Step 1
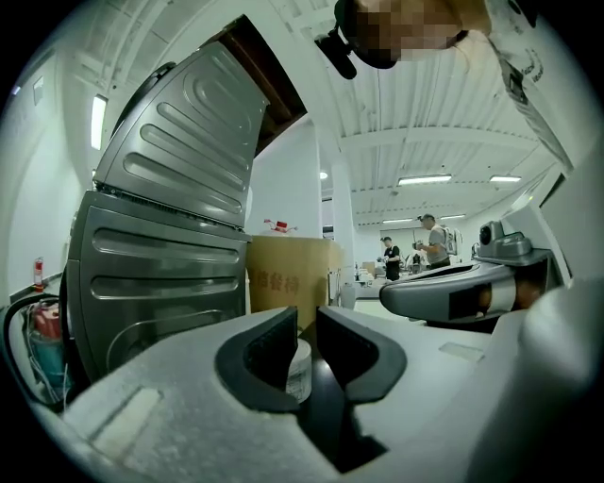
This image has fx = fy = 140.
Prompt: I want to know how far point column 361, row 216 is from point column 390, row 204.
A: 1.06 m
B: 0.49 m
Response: A

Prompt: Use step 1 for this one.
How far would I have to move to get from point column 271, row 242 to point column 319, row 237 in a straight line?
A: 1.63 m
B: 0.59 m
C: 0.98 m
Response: B

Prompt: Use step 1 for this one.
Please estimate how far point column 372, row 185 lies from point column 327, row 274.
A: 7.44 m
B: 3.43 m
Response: B

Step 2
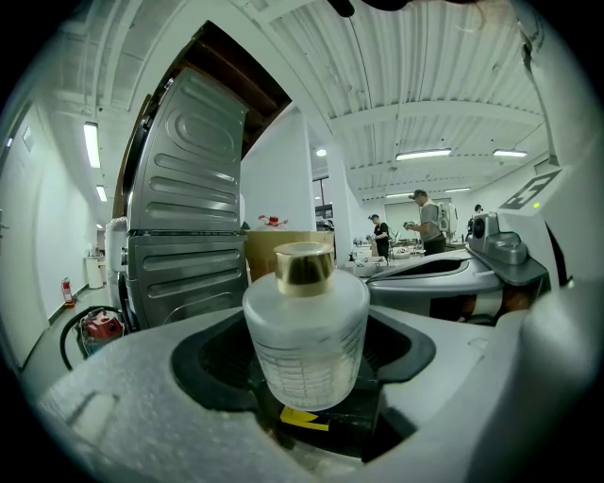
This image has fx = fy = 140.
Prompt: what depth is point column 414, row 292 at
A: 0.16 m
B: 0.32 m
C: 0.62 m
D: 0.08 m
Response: D

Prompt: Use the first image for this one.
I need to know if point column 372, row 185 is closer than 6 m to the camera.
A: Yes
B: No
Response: A

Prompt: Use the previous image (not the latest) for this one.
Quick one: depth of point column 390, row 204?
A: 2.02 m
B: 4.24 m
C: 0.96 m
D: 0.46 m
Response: B

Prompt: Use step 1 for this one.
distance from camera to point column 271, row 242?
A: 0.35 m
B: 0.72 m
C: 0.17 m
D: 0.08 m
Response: B

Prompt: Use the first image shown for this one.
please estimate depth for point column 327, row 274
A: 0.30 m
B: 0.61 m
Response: B

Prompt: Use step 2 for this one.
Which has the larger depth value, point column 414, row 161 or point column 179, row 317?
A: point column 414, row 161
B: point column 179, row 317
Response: A

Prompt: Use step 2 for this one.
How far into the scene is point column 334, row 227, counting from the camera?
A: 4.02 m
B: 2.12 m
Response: B

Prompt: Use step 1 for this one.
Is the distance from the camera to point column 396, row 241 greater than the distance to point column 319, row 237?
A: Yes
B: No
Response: A

